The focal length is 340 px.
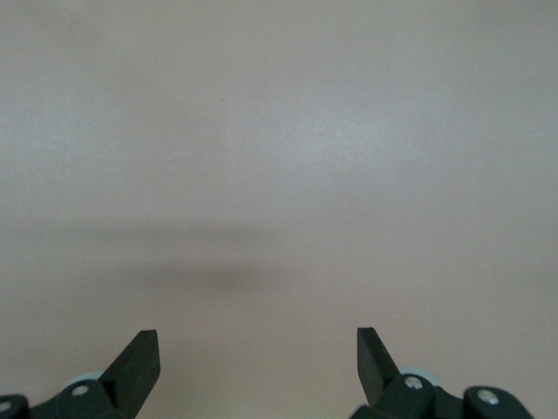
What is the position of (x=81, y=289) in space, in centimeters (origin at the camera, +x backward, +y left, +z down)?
(-63.1, 37.7, 14.8)

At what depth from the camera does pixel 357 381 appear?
64.7 centimetres

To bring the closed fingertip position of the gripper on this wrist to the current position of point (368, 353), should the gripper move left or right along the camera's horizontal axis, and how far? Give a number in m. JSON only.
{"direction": "right", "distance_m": 0.045}

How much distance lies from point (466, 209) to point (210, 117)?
491mm

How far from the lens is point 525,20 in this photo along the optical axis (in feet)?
1.893

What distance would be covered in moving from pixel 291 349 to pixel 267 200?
288 millimetres

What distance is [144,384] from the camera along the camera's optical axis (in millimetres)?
137

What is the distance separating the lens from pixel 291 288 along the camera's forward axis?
24.76 inches

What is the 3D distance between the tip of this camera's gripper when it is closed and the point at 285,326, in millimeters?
500

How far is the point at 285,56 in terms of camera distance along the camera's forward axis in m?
0.586

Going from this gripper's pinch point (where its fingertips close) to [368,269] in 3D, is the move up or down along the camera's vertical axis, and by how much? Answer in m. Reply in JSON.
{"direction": "down", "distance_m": 0.048}

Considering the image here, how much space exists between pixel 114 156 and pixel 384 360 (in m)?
0.611

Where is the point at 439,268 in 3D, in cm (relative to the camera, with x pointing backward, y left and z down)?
(-62.3, -29.5, 10.7)

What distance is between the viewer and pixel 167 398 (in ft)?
2.146

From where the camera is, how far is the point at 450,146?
600 mm

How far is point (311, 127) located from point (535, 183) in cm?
41.9

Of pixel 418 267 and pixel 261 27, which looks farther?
pixel 418 267

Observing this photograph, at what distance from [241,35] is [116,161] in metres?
0.316

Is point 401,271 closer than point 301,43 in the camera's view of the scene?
No

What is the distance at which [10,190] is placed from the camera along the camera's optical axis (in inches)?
24.12

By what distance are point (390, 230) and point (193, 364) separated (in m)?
0.452

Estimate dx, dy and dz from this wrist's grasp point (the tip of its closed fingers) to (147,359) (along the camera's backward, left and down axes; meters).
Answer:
(0.022, 0.046, 0.003)

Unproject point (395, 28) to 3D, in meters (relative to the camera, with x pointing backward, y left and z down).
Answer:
(-0.580, -0.198, -0.316)

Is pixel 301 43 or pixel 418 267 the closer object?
pixel 301 43

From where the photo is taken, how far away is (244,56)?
0.587 m
